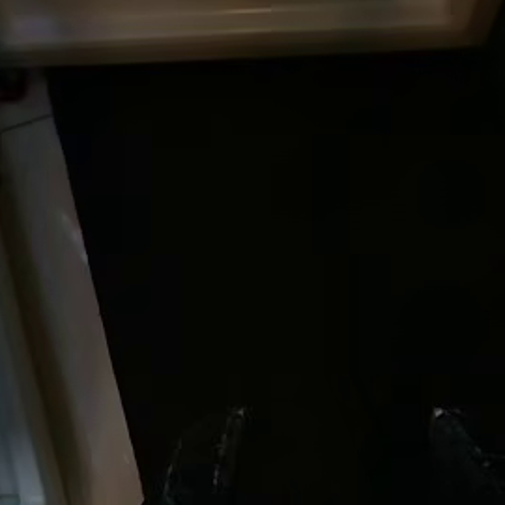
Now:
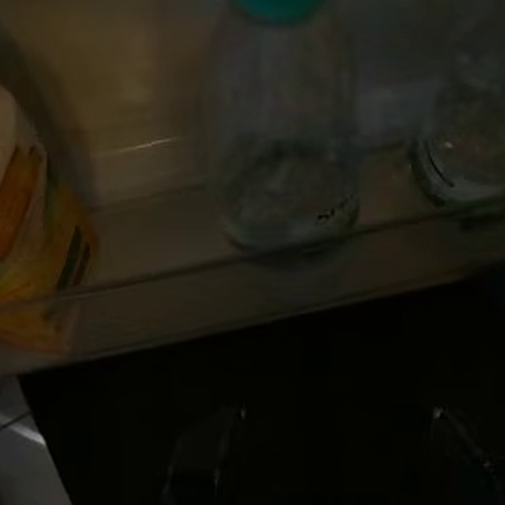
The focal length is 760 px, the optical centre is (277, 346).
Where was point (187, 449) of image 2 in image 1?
on the gripper
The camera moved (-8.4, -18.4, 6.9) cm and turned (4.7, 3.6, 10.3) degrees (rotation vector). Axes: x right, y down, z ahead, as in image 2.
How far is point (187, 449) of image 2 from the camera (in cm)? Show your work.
In image 1: it moves with the camera, so can't triangulate
Depth by eye ~ 8.7 cm
